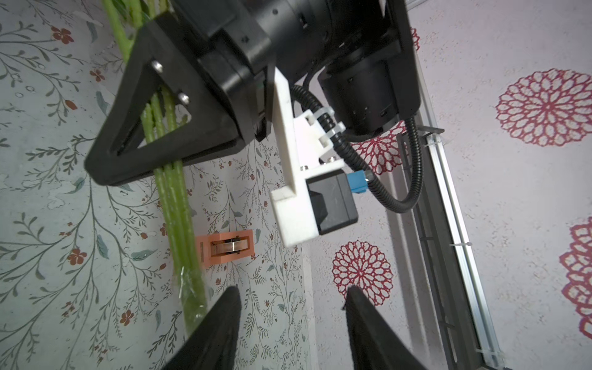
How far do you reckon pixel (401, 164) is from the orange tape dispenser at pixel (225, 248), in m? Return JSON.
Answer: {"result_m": 0.519}
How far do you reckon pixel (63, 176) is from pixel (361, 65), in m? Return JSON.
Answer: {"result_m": 0.323}
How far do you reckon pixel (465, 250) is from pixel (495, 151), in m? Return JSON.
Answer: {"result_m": 0.233}
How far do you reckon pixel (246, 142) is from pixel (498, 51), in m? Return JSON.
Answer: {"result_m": 0.725}
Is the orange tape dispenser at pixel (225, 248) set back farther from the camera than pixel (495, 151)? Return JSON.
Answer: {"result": false}
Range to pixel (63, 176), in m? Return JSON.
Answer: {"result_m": 0.229}
